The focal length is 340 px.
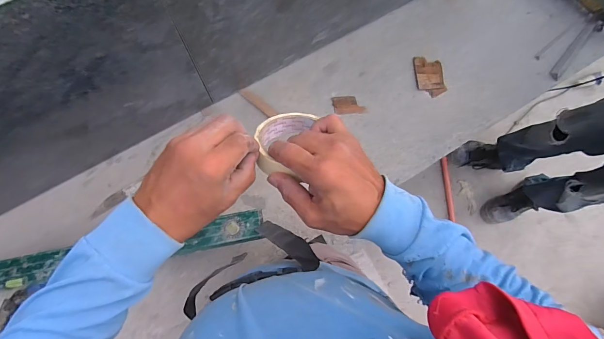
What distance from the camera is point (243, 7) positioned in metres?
0.518

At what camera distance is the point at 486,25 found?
0.962 m

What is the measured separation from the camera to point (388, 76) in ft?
2.912

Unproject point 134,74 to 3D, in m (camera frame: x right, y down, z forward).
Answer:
(-0.255, -0.145, 0.516)

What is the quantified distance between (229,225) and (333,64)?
492mm

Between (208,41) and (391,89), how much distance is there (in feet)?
1.696

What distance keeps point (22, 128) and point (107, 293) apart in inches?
14.83

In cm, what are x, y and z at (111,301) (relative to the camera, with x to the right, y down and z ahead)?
(-14.7, 10.2, 26.2)

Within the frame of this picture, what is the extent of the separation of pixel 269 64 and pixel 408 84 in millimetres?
376

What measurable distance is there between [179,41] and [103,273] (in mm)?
363

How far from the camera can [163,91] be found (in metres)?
0.634

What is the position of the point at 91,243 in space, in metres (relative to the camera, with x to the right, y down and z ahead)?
(-0.168, 0.059, 0.271)

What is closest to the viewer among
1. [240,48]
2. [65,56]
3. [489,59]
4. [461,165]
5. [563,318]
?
[563,318]

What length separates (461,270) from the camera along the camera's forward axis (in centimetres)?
31.1

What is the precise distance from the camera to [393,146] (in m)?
0.881

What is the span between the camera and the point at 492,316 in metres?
0.232

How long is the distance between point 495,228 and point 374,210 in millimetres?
1583

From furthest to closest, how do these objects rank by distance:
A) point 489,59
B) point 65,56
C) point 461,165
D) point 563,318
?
point 461,165, point 489,59, point 65,56, point 563,318

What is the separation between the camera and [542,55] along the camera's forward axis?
96.5 centimetres

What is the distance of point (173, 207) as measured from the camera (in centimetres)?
27.2

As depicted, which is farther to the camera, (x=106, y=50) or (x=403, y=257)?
(x=106, y=50)

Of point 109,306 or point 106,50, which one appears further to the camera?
point 106,50
